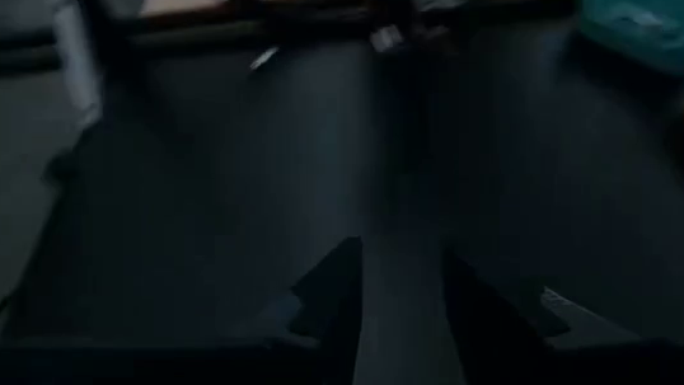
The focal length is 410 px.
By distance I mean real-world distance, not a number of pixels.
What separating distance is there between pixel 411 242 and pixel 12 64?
0.580m

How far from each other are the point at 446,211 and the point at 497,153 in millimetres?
84

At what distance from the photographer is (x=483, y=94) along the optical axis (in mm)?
436

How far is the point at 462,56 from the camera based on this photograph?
0.472m

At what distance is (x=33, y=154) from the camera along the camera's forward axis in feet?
1.551

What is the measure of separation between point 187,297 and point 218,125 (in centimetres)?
19.3

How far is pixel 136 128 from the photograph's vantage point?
0.470 metres

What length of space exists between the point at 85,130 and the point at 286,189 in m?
0.264

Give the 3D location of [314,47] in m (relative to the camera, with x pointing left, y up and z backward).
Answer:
(0.034, 0.181, -0.511)

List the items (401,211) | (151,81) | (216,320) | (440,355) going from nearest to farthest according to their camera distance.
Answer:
(440,355) < (216,320) < (401,211) < (151,81)

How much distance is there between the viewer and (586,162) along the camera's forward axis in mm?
376

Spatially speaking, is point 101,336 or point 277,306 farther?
point 101,336

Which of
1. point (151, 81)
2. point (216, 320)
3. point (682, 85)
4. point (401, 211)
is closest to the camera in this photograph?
point (216, 320)

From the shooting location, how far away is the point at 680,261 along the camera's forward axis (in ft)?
1.038

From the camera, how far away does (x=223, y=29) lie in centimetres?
53.4

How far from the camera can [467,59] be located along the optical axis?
1.536 feet

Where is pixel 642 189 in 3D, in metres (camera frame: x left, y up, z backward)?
(-0.268, 0.002, -0.353)

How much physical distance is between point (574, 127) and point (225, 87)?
38.5 centimetres

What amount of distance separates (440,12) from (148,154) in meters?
0.380

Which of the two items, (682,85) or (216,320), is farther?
(682,85)

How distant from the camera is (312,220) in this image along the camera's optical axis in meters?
0.378

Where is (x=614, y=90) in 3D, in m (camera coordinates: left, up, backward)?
(-0.289, 0.108, -0.418)

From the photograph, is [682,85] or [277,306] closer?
[277,306]
